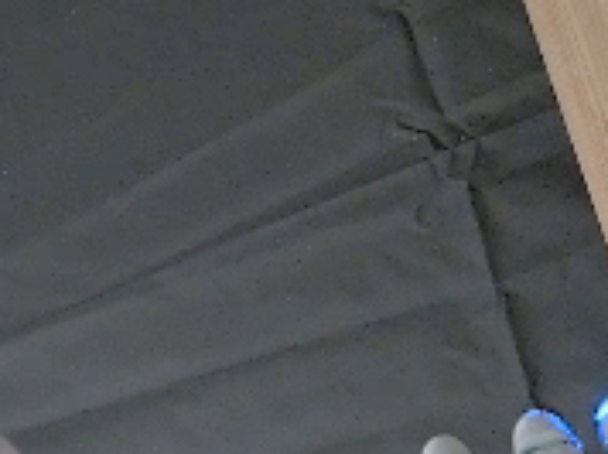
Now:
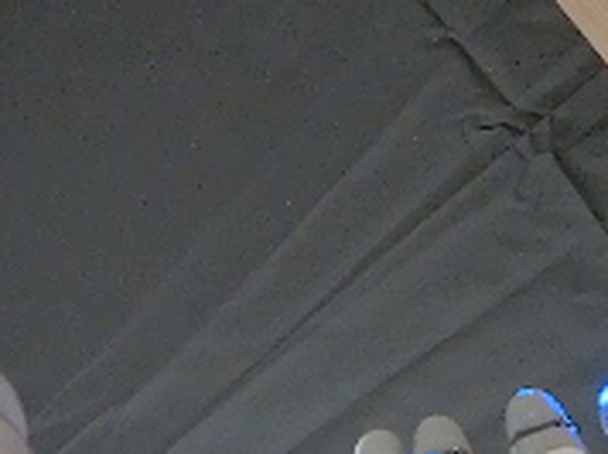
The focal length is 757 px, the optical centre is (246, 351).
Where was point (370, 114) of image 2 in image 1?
[291, 65]
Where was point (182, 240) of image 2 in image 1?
[43, 131]
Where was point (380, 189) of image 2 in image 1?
[276, 154]
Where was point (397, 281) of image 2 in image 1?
[264, 264]
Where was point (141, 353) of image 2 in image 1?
out of view
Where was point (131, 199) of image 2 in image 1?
out of view
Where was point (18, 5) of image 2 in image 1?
out of view
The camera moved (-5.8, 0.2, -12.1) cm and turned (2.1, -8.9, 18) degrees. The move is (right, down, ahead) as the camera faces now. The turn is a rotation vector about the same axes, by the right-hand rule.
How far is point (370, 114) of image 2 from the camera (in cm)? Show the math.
Same point in image 1: (291, 65)
Lens distortion: small, but non-square pixels can throw off triangulation
Depth: about 78.7 cm
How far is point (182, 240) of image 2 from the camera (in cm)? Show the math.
Same point in image 1: (43, 131)
Lens distortion: small, but non-square pixels can throw off triangulation
Depth: about 92.1 cm
